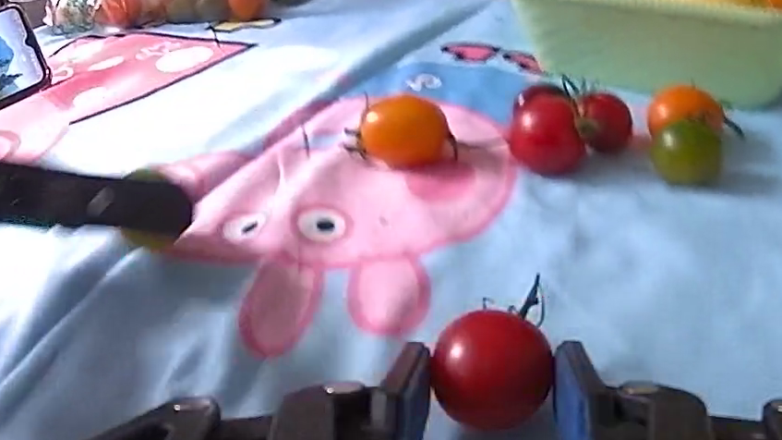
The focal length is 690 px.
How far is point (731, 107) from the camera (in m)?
0.32
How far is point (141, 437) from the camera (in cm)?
7.7
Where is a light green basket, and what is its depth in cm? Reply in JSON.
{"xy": [589, 30], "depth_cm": 32.8}
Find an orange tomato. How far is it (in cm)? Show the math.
Location: (404, 130)
Edge pixels: (356, 141), (447, 123)
Size in pixels = √((447 - 356)² + (141 - 123)²) = 93 px
Physical size ≈ 3.7 cm
Depth = focal length × physical size / size in pixels = 690 × 3.7 / 93 = 27.5 cm
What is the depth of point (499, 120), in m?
0.31
